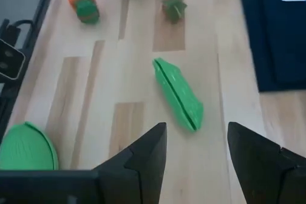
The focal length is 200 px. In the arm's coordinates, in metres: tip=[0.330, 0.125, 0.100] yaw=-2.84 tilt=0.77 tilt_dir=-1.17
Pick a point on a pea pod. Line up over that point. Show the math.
Pea pod: at (179, 94)
Going straight down, the gripper lands at: (198, 155)
Offset right in the image ≈ -0.020 m
Offset up in the image ≈ 0.061 m
Image right, in the arm's axes = (cos(yaw), sin(yaw)) = (cos(-2.84), sin(-2.84)) = (-0.955, -0.297)
Image up, in the arm's axes = (-sin(yaw), cos(yaw)) = (0.297, -0.955)
Move = offset right × image right + offset up × image up = -0.020 × (-0.955, -0.297) + 0.061 × (0.297, -0.955) = (0.037, -0.052) m
Goal = tip + move = (0.330, 0.125) + (0.037, -0.052) = (0.367, 0.073) m
Length of the move = √(0.037² + (-0.052)²) = 0.064 m
Lined up before the move (within 0.02 m)? 0.064 ≥ 0.02, so no
